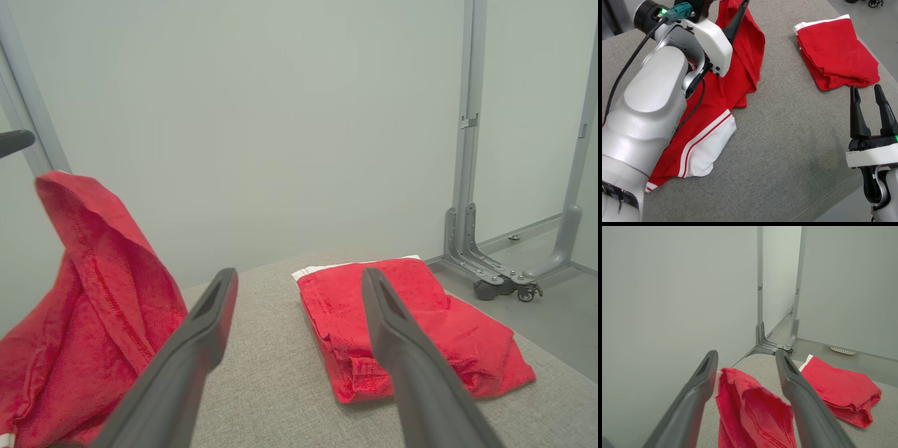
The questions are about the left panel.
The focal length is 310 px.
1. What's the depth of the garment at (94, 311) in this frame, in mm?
231 mm
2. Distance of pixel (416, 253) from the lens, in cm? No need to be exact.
98 cm
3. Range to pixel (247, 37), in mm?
653 mm
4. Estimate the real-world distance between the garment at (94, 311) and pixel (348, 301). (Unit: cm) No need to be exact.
21 cm
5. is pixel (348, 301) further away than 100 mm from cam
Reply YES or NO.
YES
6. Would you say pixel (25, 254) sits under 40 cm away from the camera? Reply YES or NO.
NO
